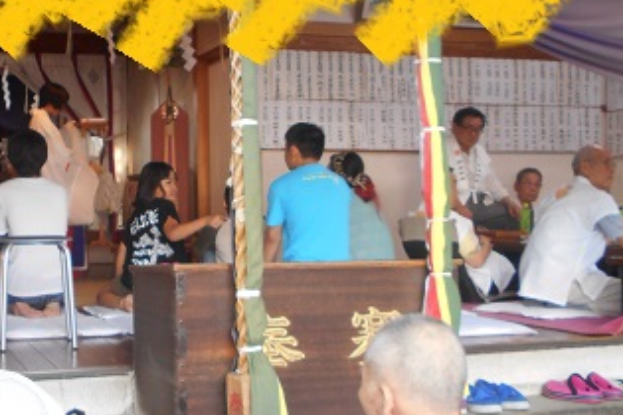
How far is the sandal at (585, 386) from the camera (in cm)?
400.0
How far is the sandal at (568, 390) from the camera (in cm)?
425.6
